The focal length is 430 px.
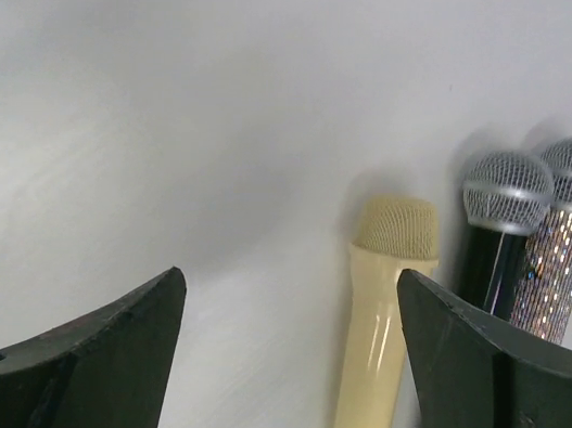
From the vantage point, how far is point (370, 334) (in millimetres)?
237

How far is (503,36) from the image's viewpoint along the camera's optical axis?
0.874 ft

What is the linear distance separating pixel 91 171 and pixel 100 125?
0.022 meters

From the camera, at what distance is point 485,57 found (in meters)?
0.264

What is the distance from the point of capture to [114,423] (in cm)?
9.2

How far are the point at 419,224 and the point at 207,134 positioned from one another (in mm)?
120

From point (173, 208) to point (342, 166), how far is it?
96 millimetres

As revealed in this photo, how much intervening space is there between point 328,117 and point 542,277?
0.166 metres

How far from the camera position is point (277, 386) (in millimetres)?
246

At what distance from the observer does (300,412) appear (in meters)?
0.253

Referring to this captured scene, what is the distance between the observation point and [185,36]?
21.1 cm

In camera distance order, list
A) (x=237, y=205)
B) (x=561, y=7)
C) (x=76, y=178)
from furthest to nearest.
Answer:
(x=561, y=7), (x=237, y=205), (x=76, y=178)

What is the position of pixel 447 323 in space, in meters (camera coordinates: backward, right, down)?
(-0.102, 0.040, 0.027)

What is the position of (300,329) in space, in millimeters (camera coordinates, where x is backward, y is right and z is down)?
(-246, 8, 68)

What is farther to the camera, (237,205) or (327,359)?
(327,359)

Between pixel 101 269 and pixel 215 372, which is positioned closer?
pixel 101 269

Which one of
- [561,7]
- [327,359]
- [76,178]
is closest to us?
[76,178]

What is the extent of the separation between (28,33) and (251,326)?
0.177 m

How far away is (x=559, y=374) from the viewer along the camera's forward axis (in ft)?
0.205

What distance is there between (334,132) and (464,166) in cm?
9.2

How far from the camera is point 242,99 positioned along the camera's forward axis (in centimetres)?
22.3

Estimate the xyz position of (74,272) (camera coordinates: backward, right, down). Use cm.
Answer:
(-20.8, -10.2, 2.8)
